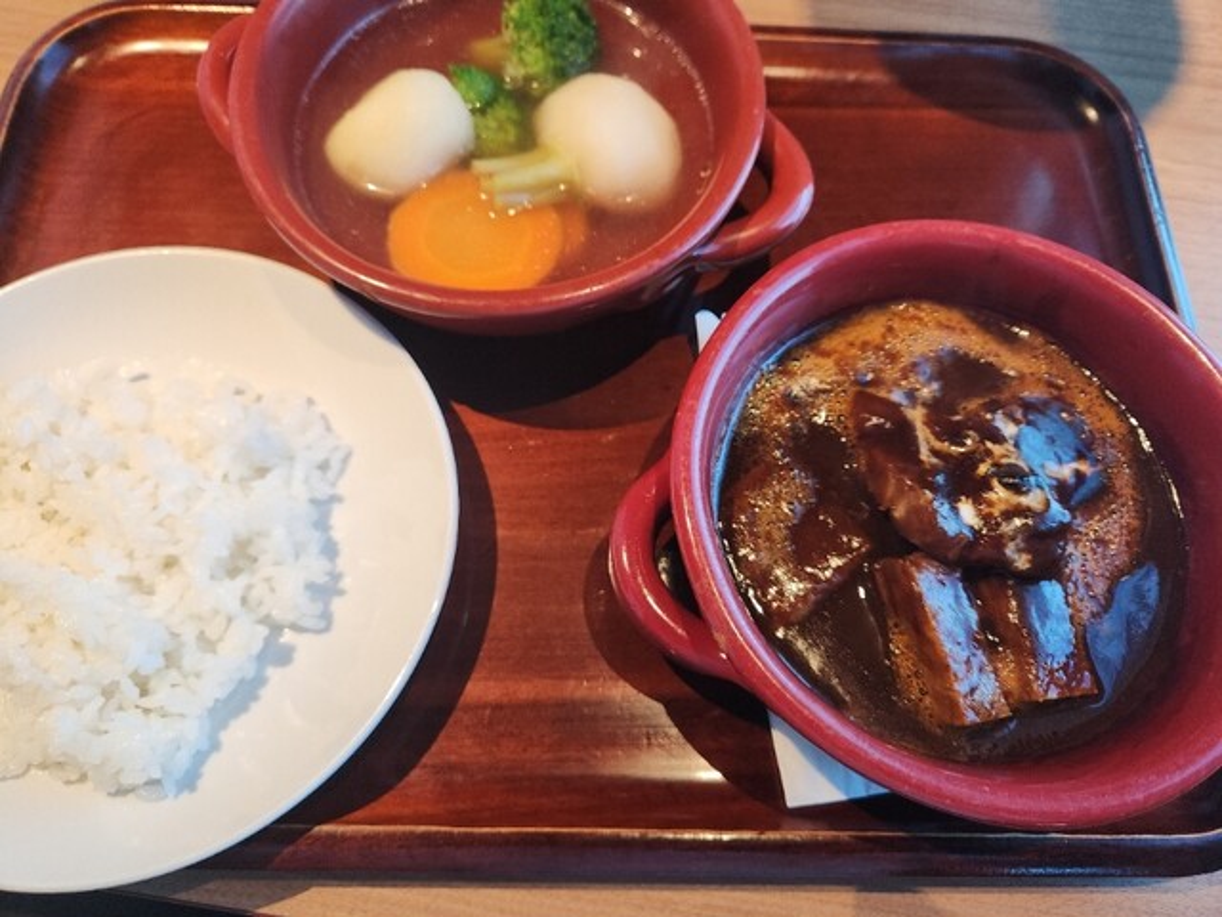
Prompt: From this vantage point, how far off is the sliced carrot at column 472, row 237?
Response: The photo places the sliced carrot at column 472, row 237 at a depth of 365 mm.

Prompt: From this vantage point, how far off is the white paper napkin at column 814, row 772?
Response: The photo places the white paper napkin at column 814, row 772 at a depth of 326 mm.

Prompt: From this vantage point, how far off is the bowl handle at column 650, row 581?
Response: The photo places the bowl handle at column 650, row 581 at a depth of 314 mm.

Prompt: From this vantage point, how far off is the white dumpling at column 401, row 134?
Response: The photo places the white dumpling at column 401, row 134 at a depth of 366 mm.

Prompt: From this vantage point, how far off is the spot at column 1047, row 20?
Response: The photo places the spot at column 1047, row 20 at a depth of 444 mm.

